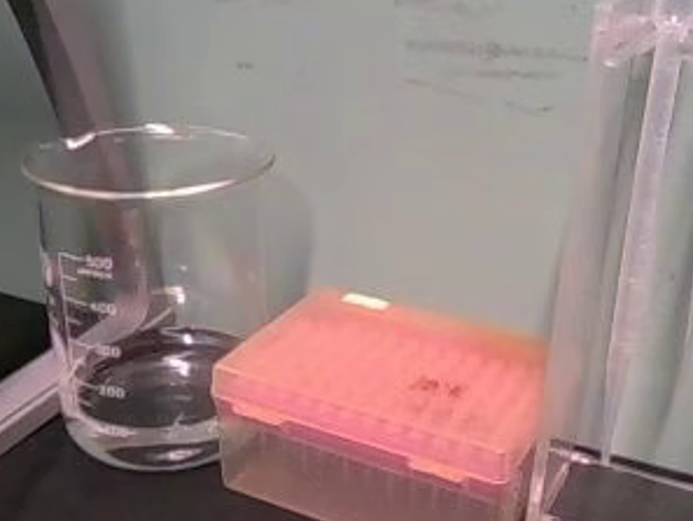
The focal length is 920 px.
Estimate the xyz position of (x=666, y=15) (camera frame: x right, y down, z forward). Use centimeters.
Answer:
(9.5, -7.3, 27.4)

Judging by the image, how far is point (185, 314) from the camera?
0.34 m

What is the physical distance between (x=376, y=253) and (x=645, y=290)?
0.12m

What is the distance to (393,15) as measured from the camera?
36.0 cm

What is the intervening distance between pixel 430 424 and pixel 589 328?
8.2cm

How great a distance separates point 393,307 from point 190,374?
0.293ft

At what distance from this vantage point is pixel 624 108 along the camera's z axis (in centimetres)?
31.1

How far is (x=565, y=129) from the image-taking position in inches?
13.59

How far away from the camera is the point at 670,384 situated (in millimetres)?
357

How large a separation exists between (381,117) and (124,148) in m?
0.11

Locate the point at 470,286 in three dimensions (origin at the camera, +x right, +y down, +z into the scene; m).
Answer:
(0.052, 0.011, 0.386)

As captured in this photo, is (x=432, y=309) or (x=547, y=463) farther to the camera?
(x=432, y=309)

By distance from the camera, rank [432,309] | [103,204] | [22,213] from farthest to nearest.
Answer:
1. [22,213]
2. [432,309]
3. [103,204]

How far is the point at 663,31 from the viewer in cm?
27.1

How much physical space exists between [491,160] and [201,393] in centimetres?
14.5

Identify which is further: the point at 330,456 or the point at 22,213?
the point at 22,213

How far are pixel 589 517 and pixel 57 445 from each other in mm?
215

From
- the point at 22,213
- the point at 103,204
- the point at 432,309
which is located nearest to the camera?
the point at 103,204

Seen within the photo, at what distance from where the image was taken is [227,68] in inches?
15.83

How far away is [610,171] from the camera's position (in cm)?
32.2

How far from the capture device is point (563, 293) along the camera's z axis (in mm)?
313

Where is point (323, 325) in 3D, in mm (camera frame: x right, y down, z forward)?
(-9, 27, 369)

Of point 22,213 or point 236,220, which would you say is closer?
point 236,220
